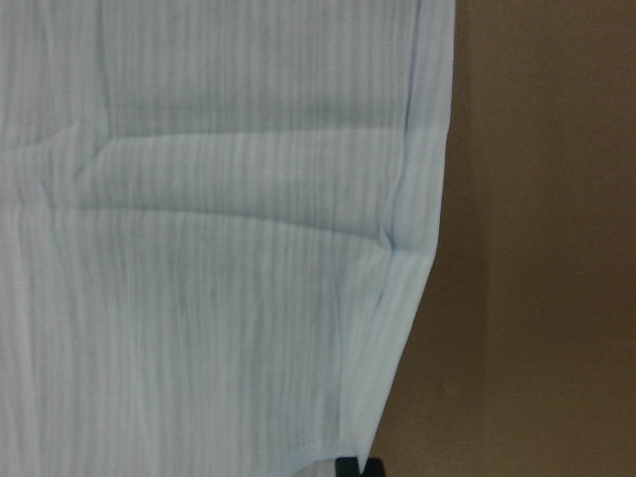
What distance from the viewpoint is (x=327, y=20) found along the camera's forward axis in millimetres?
170

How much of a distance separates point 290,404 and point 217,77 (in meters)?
0.129

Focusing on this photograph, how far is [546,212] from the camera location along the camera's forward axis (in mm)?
176

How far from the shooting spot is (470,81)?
0.172 meters

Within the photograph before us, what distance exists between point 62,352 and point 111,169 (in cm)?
7.4

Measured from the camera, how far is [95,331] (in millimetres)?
178

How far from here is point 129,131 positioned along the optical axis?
173 millimetres

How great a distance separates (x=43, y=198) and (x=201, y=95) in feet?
0.234

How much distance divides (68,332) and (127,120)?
8.5cm

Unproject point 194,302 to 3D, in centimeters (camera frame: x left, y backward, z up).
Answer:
(4.8, -17.7, -2.5)

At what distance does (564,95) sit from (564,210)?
0.141ft

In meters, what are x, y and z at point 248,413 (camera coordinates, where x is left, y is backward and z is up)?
(0.028, -0.181, -0.070)

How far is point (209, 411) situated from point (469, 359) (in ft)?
0.342

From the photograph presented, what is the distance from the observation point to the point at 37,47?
0.170 meters

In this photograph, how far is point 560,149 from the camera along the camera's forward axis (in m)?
0.174

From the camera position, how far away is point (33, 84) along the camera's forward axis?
171mm

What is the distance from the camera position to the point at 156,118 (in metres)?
0.173

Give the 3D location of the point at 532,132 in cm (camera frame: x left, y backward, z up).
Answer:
(-8.0, -17.4, 3.9)
